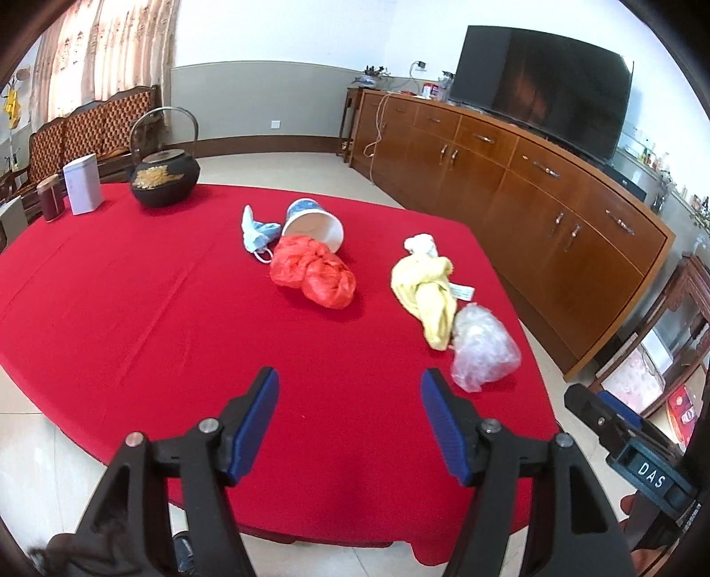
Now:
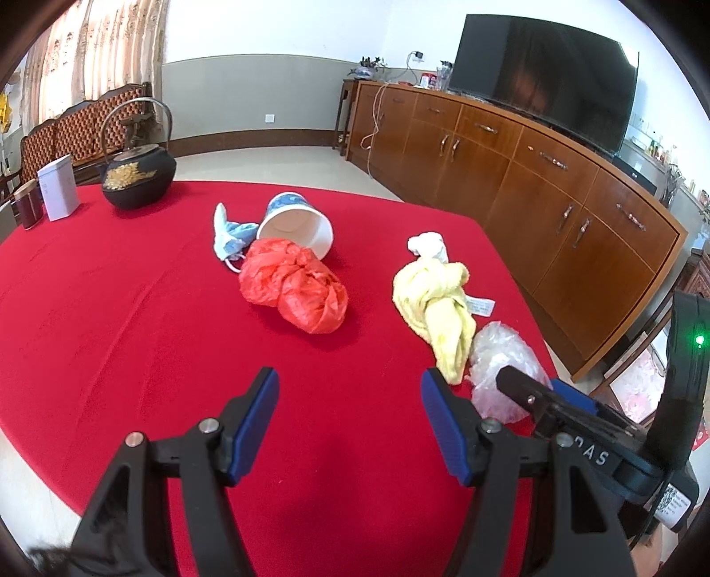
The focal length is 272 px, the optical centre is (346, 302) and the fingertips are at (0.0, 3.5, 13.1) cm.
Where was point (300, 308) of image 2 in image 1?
[320, 287]
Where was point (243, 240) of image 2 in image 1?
[268, 237]
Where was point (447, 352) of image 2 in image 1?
[432, 323]
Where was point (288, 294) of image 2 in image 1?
[311, 277]
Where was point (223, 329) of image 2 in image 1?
[254, 306]
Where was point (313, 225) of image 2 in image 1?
[327, 226]
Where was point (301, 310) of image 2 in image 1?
[320, 288]
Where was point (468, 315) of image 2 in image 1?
[451, 297]
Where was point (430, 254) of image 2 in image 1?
[422, 252]
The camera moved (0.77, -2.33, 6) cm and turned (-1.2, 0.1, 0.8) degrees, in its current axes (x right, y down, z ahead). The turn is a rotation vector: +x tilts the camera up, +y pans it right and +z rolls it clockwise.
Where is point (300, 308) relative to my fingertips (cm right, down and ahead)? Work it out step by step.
Match in image 1: (320, 287)
Lens distortion: small
With the camera's turn undone = (320, 287) rotated by (1.2, -0.1, -0.8) degrees = (319, 282)
Shift in y = 282 − 308 = -26 px
Pixels from centre = 282 − 302 = -20 px
Depth = (focal length × move down − pixels from centre × move ahead) ÷ shift = (272 × (-2.33) − (-20) × 6) ÷ (-26) = (-633.76 − (-120)) ÷ (-26) = -513.76 ÷ (-26) = 19.8 cm
Right of the camera = (x − centre x) × depth ÷ focal length = (300 − 346) × 19.8 ÷ 272 = -3.3 cm
Down from the camera = (y − centre y) × depth ÷ focal length = (308 − 302) × 19.8 ÷ 272 = 0.4 cm
Offset = (right, down, depth) − fingertips = (-3.3, 0.4, 19.8) − (0.0, 3.5, 13.1) = (-3.3, -3.1, 6.7) cm
Between the fingers? no
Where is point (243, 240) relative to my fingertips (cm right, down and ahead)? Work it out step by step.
Match in image 1: (268, 237)
Lens distortion: too large to triangulate
Estimated depth ≈ 27.3 cm
Right of the camera ≈ -11.1 cm
Down from the camera ≈ -6.7 cm
Offset = (right, down, depth) − fingertips = (-11.1, -6.7, 27.3) − (0.0, 3.5, 13.1) = (-11.1, -10.2, 14.2) cm
Between the fingers? no
